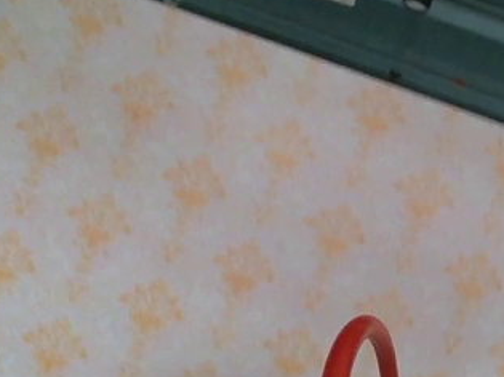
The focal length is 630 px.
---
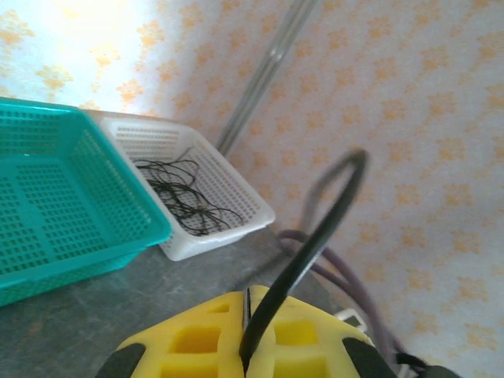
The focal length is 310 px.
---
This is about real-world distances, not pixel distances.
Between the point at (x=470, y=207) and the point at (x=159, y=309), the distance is 60.8 centimetres.
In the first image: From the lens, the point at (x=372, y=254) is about 59.8 centimetres away.
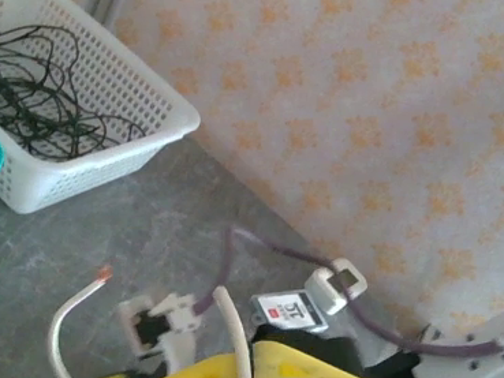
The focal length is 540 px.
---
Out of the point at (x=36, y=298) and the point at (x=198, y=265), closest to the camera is the point at (x=36, y=298).
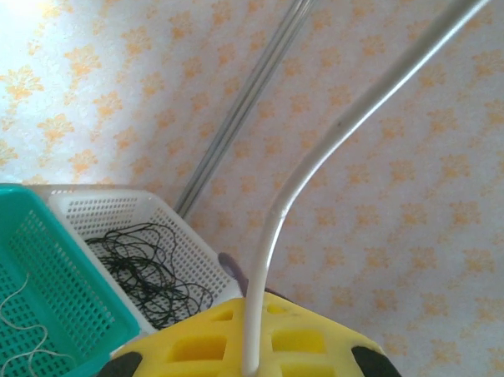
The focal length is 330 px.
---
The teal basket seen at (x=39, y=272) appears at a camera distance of 52.1 centimetres.
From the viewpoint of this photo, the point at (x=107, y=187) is 71.6 centimetres away.
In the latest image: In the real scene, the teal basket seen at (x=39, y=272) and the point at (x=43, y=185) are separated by 16.3 centimetres, point to point.
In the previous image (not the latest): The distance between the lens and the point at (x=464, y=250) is 72.3 centimetres.
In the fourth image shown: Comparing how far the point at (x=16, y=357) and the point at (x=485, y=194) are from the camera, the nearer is the point at (x=16, y=357).
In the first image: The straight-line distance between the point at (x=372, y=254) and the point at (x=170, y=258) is 19.2 centimetres.
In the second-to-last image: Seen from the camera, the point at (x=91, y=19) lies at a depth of 70.3 centimetres.
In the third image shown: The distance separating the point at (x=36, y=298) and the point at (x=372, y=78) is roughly 49.5 centimetres.
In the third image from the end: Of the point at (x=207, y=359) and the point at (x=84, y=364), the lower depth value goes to the point at (x=207, y=359).
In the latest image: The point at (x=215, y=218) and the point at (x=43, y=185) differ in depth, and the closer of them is the point at (x=43, y=185).
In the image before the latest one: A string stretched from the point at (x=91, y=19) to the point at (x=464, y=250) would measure 58.7 centimetres.
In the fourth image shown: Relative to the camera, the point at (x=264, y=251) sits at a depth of 6.9 centimetres.
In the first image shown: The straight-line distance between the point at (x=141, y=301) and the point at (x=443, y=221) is 30.0 centimetres.
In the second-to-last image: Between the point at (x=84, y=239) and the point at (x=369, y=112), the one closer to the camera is the point at (x=84, y=239).
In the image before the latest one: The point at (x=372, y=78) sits 72.2 centimetres from the camera.
